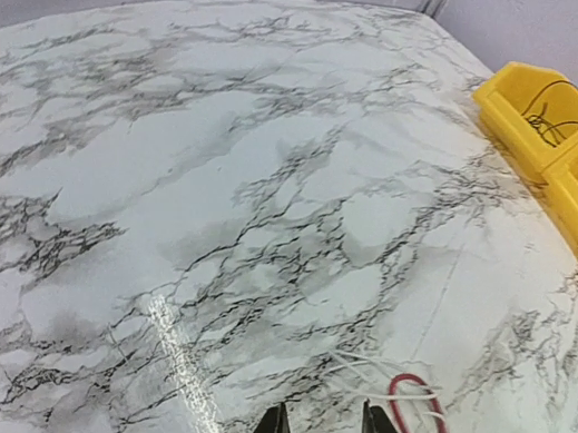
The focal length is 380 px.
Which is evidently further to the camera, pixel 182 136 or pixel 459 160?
pixel 459 160

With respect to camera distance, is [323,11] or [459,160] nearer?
[459,160]

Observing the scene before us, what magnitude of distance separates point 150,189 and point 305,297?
0.12 metres

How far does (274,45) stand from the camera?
37.6cm

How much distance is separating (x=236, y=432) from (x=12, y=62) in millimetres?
370

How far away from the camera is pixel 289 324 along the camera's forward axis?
203mm

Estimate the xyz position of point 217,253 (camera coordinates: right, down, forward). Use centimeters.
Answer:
(-4.2, 2.1, 21.9)

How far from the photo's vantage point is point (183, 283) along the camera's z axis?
0.667 feet

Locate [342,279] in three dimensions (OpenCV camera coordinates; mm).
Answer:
(33, 39, 228)

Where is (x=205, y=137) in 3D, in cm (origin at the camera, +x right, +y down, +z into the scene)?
(-6.3, -5.9, 27.2)

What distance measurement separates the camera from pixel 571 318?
25.1 centimetres

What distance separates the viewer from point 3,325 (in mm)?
161

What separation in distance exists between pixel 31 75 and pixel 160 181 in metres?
0.19

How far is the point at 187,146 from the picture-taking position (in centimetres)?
26.3

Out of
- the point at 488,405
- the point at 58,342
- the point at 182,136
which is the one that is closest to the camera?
the point at 58,342

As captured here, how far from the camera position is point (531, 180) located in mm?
350

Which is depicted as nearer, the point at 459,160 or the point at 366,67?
the point at 459,160

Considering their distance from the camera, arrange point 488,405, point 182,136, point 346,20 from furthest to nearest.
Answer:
point 346,20
point 182,136
point 488,405

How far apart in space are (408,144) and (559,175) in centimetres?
16.2

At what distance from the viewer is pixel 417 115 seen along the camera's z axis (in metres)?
0.36

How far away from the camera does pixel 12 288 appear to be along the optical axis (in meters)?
0.17

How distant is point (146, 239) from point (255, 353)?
0.301 feet

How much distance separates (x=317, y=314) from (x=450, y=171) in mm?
194
